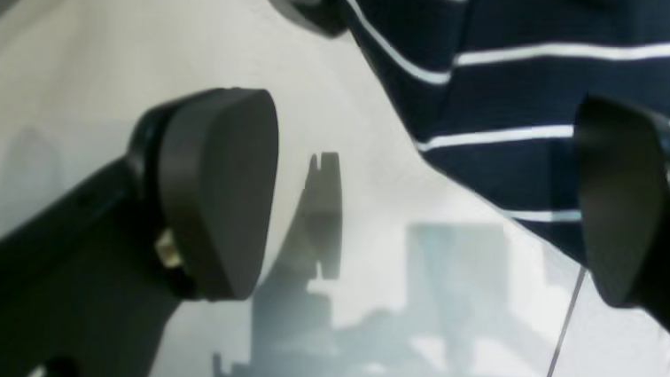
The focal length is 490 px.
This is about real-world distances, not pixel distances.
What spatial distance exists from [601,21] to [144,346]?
15.3 cm

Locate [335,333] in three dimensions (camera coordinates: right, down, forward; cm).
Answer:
(0.1, 5.6, 19.3)

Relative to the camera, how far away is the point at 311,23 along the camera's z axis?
18.2cm

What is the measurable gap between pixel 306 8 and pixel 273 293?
11.0cm

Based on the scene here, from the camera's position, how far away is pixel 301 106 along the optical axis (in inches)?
7.36

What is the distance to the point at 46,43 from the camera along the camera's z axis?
220mm

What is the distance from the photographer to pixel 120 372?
7.8cm

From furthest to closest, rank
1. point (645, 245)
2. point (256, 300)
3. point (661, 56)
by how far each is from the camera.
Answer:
1. point (256, 300)
2. point (661, 56)
3. point (645, 245)

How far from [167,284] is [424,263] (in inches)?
4.36

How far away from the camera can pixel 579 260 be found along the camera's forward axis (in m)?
0.16

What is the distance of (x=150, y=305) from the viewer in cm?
8.3

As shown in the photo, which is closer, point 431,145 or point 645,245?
point 645,245

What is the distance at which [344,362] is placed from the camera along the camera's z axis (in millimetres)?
193

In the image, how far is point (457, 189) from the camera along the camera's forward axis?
0.17 meters

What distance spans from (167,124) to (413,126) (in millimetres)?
103

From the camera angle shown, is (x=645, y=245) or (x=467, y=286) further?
(x=467, y=286)

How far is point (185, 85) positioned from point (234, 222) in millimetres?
128

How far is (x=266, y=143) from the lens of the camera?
103mm

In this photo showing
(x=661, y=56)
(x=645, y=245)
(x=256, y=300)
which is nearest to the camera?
(x=645, y=245)

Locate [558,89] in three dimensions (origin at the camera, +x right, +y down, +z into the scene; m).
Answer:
(0.075, -0.033, 0.151)

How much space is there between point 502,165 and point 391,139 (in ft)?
0.14

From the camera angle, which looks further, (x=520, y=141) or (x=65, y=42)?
(x=65, y=42)

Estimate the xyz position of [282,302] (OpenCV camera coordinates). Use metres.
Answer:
(-0.019, 0.044, 0.199)
